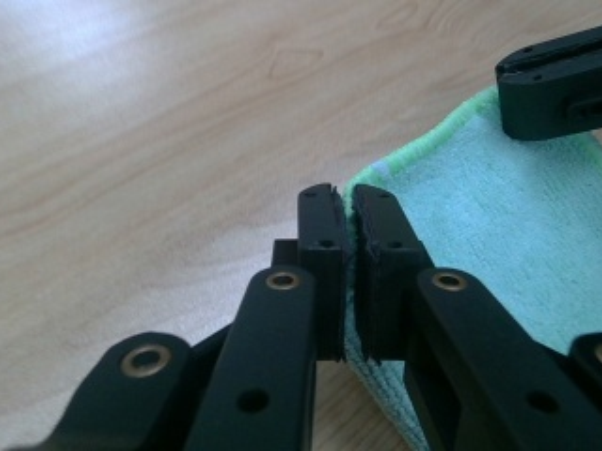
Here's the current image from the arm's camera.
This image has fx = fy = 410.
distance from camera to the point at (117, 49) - 17.3 cm
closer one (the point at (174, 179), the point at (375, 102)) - The point at (174, 179)
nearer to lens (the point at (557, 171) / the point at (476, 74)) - The point at (557, 171)
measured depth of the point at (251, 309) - 6.9 cm
